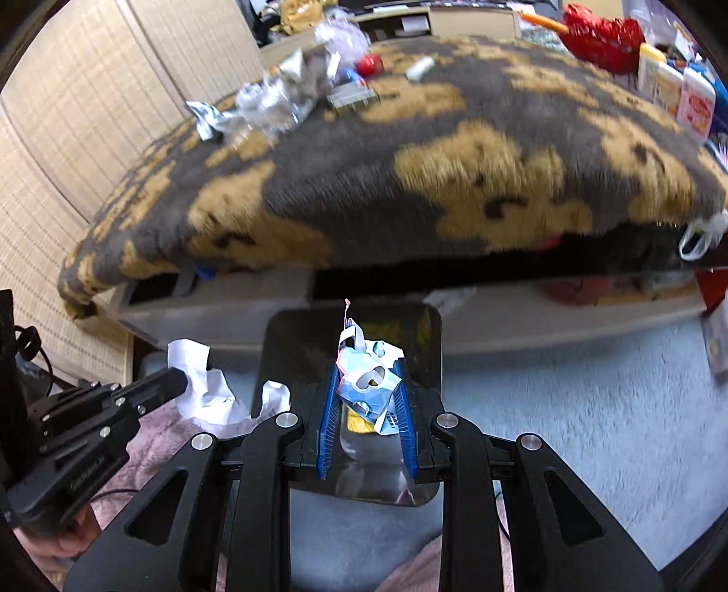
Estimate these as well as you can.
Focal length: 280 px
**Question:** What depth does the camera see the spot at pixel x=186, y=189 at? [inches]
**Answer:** about 8.5 in

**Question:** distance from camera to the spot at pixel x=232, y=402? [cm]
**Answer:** about 15.8 cm

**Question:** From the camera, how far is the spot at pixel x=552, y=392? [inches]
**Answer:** about 15.2 in

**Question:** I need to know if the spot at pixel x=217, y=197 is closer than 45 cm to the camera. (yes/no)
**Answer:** yes

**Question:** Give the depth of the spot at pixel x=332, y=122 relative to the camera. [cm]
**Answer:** about 19.2 cm

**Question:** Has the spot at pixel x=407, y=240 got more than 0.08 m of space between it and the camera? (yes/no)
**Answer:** yes

